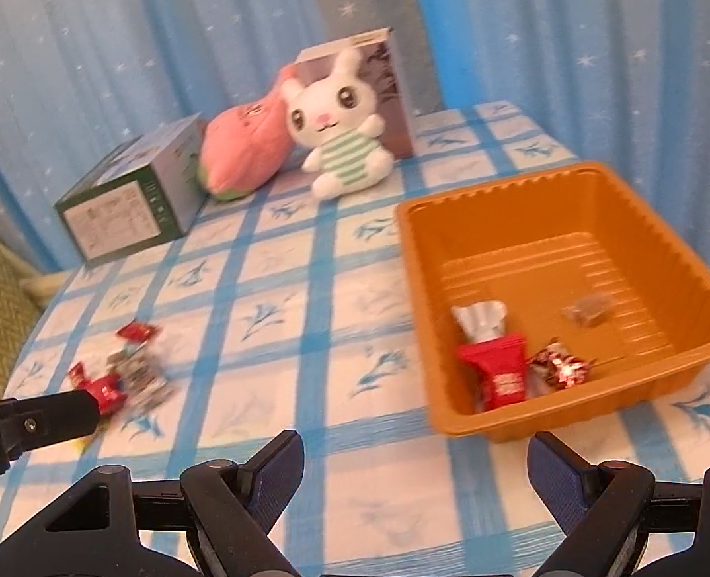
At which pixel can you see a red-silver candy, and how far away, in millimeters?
[563, 369], 324 millimeters

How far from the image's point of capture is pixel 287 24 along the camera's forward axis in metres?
0.868

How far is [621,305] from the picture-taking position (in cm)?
37.2

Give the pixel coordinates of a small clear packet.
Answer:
[588, 310]

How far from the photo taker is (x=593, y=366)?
334mm

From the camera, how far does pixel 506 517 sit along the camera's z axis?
0.268m

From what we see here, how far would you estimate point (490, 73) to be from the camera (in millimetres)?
827

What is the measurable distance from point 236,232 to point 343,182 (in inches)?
6.48

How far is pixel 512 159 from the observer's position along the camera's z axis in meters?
0.621

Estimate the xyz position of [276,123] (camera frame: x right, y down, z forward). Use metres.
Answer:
(-0.122, -0.246, 0.709)

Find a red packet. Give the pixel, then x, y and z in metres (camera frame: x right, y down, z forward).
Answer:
(500, 378), at (0.094, 0.058, 0.309)

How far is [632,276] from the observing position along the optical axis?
38.0 centimetres

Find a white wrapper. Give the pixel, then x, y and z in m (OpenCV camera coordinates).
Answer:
[480, 318], at (0.097, 0.023, 0.375)

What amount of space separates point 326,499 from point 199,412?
0.163 metres

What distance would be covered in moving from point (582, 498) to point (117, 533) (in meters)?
0.085

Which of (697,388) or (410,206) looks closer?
(697,388)

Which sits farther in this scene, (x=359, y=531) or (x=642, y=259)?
(x=642, y=259)

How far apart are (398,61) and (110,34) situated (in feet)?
2.182

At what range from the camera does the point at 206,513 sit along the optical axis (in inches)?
2.92

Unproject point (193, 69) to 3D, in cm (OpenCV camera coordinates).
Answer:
(-35.5, -46.9, 95.1)

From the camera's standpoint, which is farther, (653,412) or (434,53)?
(434,53)
